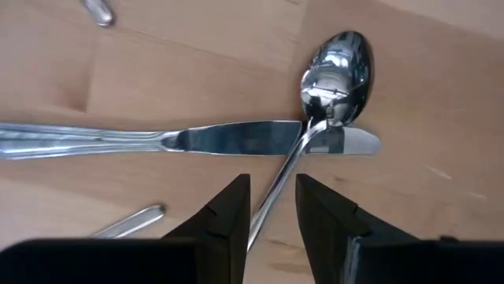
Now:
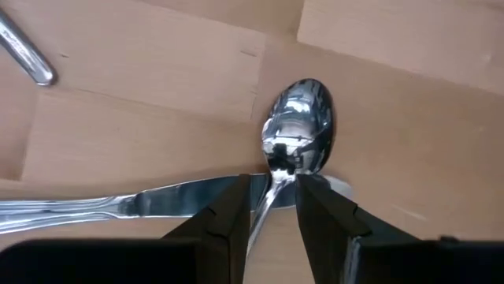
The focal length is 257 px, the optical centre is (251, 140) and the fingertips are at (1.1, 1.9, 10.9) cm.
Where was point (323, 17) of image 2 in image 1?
out of view
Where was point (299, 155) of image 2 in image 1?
[333, 106]
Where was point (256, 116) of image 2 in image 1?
[296, 65]
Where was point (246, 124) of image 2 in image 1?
[285, 73]
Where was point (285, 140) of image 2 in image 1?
[321, 91]
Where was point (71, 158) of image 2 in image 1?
[126, 94]
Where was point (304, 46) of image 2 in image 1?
out of view
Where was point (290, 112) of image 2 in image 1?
[329, 65]
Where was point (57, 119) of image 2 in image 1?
[114, 58]
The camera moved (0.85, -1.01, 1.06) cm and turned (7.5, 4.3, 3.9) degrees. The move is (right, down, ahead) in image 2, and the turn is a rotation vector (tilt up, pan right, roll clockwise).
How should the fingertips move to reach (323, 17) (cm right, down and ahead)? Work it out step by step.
Match in image 1: out of view, so can't triangulate
Depth by eye ≈ 13.1 cm
Right of the camera = (x - centre x) × depth / focal length = (323 - 251) × 13.1 / 257 = 3.7 cm
Down from the camera = (y - centre y) × depth / focal length = (17 - 140) × 13.1 / 257 = -6.3 cm
Offset = (right, down, depth) - fingertips = (3.7, -6.3, 13.1) - (1.1, 1.9, 10.9) = (2.6, -8.2, 2.2) cm
Would the fingertips close on that exact spot? no
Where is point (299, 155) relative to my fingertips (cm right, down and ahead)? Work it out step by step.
Match in image 1: (333, 106)
Lens distortion: small
With the camera's turn undone = (333, 106) rotated by (-7.5, -4.3, -3.9) degrees = (310, 135)
Parallax in y = 135 - 155 = -20 px
Pixels from centre = 135 - 140 = -5 px
Depth = (focal length × move down - pixels from centre × move ahead) / parallax = (257 × (-1.01) - (-5) × 1.06) / (-20) = (-259.57 - (-5.3)) / (-20) = -254.27 / (-20) = 12.7 cm
Right of the camera = (x - centre x) × depth / focal length = (299 - 251) × 12.7 / 257 = 2.4 cm
Down from the camera = (y - centre y) × depth / focal length = (155 - 140) × 12.7 / 257 = 0.7 cm
Offset = (right, down, depth) - fingertips = (2.4, 0.7, 12.7) - (1.1, 1.9, 10.9) = (1.3, -1.2, 1.8) cm
Would the fingertips close on that exact spot? no
